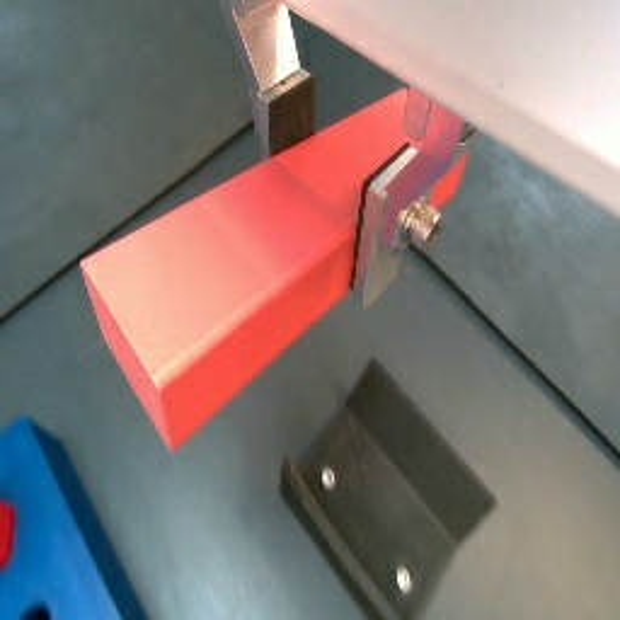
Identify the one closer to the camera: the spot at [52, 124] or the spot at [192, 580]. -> The spot at [192, 580]
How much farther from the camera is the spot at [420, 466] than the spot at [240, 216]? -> 6.8 inches
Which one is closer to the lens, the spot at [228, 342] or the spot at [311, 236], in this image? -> The spot at [228, 342]
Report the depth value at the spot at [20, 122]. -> 12.6 inches
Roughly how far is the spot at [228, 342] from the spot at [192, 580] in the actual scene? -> 9.0 inches
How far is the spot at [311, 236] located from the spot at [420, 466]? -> 8.8 inches
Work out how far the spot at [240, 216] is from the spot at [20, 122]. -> 12.2 inches
